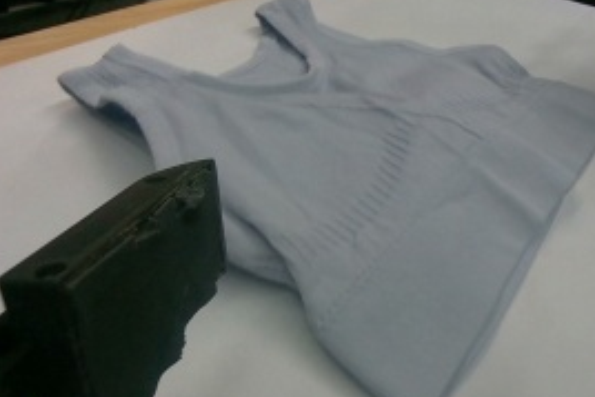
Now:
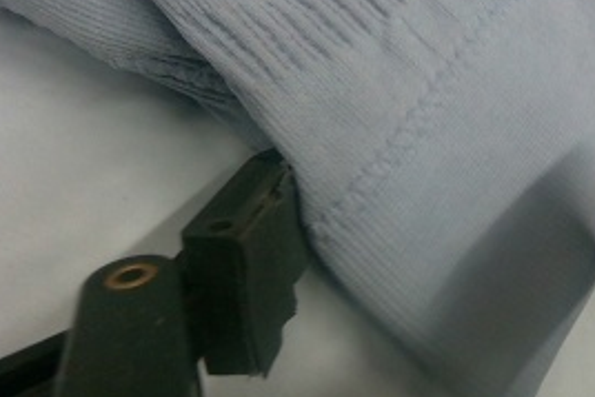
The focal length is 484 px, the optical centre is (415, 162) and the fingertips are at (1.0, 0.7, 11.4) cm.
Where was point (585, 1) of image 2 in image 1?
[472, 209]
